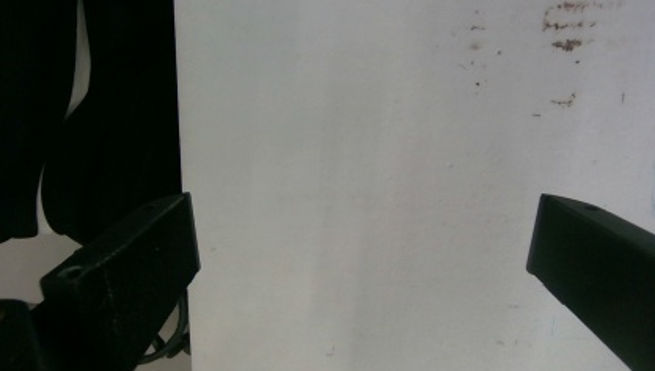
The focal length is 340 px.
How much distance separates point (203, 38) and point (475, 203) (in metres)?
0.200

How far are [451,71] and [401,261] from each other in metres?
0.125

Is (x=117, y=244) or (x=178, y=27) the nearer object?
(x=117, y=244)

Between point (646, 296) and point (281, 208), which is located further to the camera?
point (281, 208)

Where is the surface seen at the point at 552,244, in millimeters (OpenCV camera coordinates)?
(59, 15, 89)

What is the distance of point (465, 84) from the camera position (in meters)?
0.208

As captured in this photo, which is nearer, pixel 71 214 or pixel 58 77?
pixel 58 77

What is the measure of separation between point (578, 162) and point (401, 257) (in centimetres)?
12.6

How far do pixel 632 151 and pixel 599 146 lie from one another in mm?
20

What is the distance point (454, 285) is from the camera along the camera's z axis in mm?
228

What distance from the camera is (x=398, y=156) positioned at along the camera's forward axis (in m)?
0.216

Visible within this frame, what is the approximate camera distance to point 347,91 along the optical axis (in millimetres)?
212

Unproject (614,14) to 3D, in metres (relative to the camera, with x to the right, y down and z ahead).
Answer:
(0.168, -0.100, 0.197)

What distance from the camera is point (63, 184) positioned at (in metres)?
0.300

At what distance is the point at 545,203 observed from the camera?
0.295 ft

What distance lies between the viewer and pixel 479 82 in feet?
0.679

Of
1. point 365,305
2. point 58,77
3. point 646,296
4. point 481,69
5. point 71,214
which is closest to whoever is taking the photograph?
point 646,296

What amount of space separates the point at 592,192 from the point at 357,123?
15.6 cm

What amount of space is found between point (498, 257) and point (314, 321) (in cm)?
13.1

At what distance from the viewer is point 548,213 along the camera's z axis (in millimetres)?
89

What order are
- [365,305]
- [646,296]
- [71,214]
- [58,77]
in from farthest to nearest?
1. [71,214]
2. [58,77]
3. [365,305]
4. [646,296]

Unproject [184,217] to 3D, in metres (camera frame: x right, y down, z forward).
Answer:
(-0.036, 0.008, 0.086)

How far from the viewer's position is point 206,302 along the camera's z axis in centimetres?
23.6
